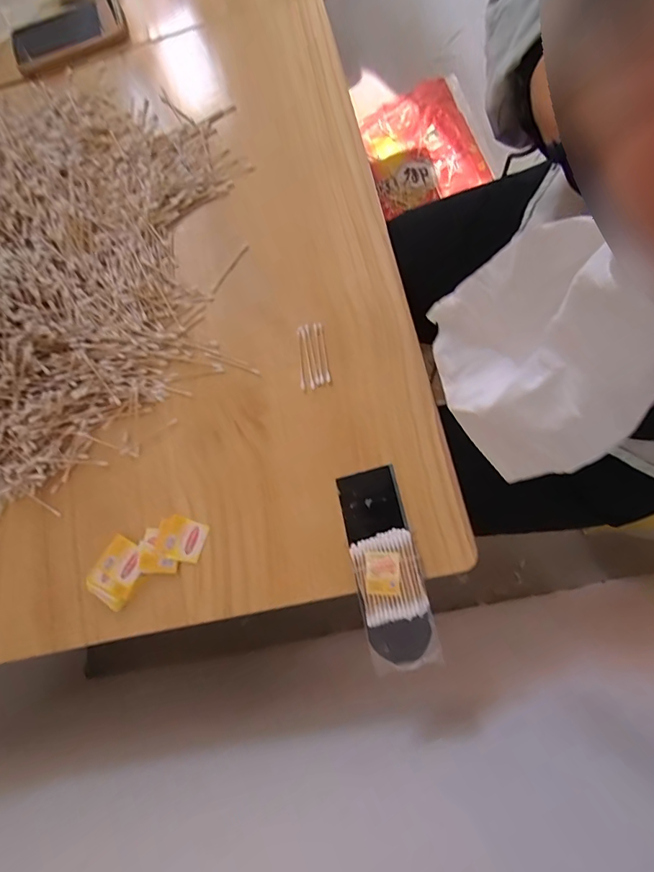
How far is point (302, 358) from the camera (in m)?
0.46
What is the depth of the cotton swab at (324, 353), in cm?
45.9
